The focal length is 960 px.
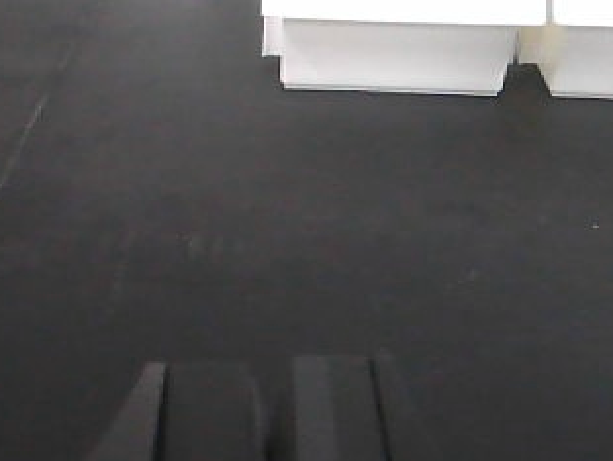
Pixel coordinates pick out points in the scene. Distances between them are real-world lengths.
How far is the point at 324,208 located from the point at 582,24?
0.18 m

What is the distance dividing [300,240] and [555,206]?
0.13 meters

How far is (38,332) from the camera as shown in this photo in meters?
0.37

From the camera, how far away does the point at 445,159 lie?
498 millimetres

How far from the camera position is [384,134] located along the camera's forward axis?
0.52 meters

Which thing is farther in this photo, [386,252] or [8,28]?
[8,28]

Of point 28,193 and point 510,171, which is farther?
point 510,171

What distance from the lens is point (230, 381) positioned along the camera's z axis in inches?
4.33

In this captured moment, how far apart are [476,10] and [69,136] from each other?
0.745 ft

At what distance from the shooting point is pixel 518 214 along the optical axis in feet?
1.50

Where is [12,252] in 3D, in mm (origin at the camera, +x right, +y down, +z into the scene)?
(-127, 9, 415)

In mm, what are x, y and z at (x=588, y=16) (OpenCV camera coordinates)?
(150, -114, 521)

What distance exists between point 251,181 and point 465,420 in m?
0.18

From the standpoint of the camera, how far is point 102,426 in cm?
33.3

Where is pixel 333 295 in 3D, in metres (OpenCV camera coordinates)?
(0.011, 0.026, 0.399)

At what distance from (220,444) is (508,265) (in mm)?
337

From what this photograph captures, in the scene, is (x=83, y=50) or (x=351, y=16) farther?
(x=83, y=50)

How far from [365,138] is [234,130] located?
7.0 centimetres

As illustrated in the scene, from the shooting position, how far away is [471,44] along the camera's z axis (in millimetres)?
542

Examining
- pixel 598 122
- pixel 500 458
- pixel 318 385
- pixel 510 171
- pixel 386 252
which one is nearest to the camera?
pixel 318 385

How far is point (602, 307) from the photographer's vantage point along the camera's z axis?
403 millimetres

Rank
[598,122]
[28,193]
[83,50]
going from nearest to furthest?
1. [28,193]
2. [598,122]
3. [83,50]

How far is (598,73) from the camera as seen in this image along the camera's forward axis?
0.56 metres
